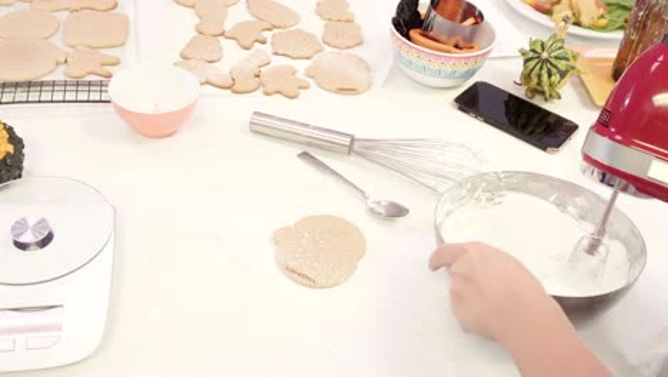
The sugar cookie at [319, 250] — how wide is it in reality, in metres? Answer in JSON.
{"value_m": 0.093}

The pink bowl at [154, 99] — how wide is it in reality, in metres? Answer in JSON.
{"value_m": 0.102}

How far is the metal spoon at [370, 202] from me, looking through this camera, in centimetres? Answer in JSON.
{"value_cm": 110.1}

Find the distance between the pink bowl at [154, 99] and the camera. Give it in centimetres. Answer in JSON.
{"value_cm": 118.5}

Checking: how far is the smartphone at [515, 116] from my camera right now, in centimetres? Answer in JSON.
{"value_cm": 126.0}

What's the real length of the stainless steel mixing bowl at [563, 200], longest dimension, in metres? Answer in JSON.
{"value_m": 0.207}

